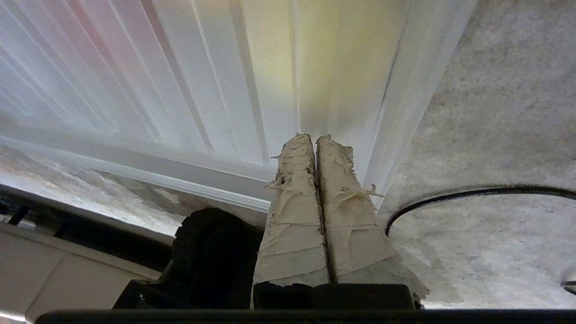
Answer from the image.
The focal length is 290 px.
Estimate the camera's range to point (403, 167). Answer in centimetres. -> roughly 24.6 cm
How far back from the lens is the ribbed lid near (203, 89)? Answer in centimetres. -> roughly 22.5 cm
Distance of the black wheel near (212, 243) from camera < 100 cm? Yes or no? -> yes
